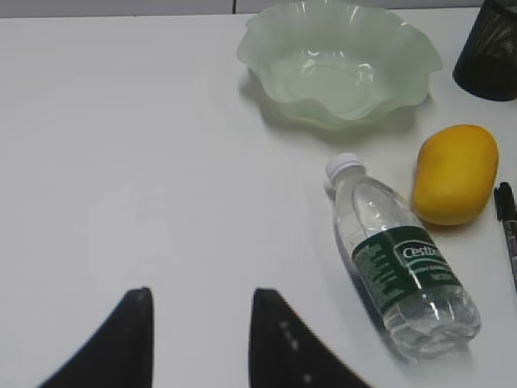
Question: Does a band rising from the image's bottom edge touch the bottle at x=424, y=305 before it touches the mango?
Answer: Yes.

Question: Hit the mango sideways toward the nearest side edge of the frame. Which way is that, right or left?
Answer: Right.

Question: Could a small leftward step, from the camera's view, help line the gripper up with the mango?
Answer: No.

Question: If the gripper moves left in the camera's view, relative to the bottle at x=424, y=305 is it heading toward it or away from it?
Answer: Away from it.

